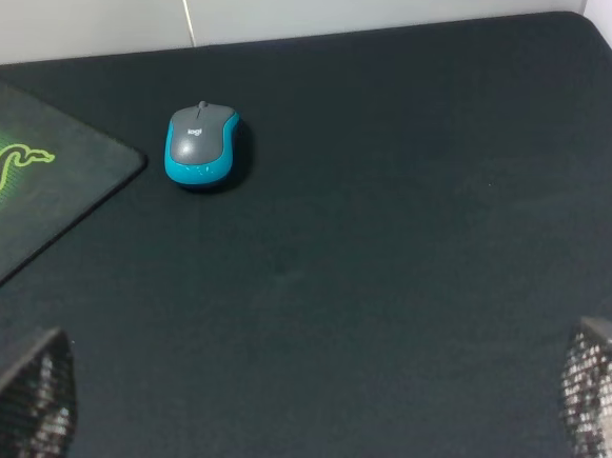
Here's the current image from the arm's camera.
How far is it, along the gripper's heading, from the fingertips to the mouse at (201,131) (centimetres)? No need to be exact. Leave out the unit.
=> 39
Relative to the hand, does the mouse at (201,131) fall on the left or right?
=> left
